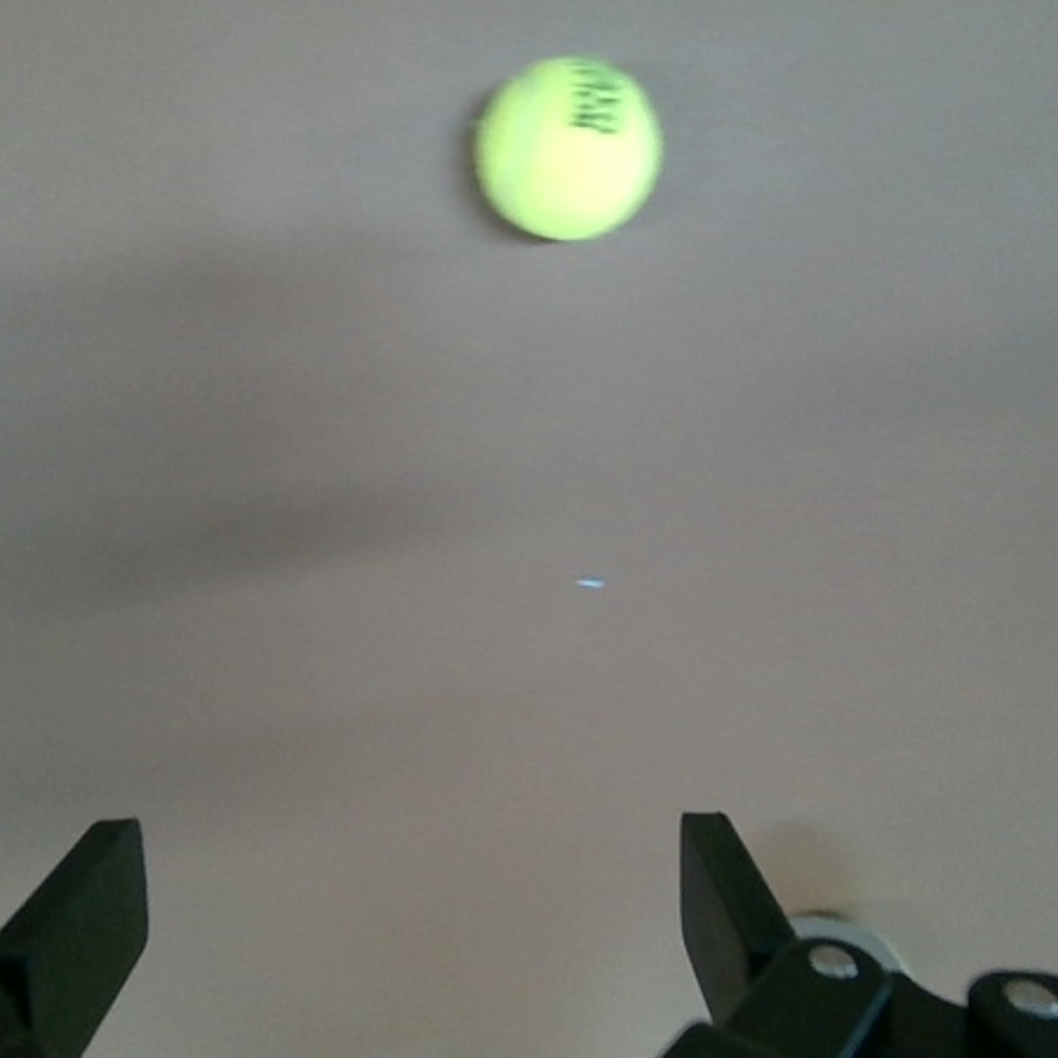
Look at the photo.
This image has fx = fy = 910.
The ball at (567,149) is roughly 2.8 inches across.
